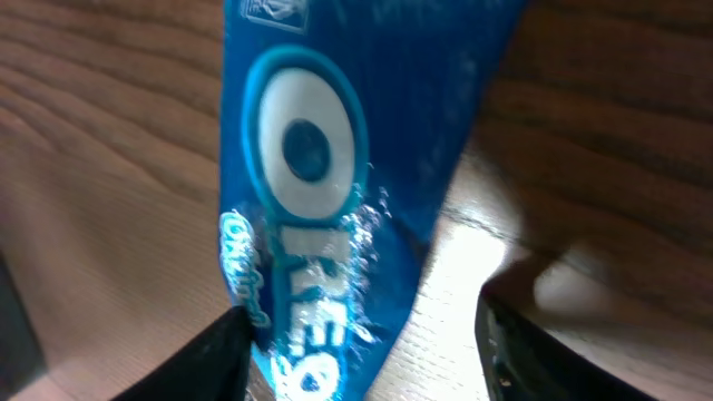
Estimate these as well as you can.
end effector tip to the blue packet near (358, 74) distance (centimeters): 6.5
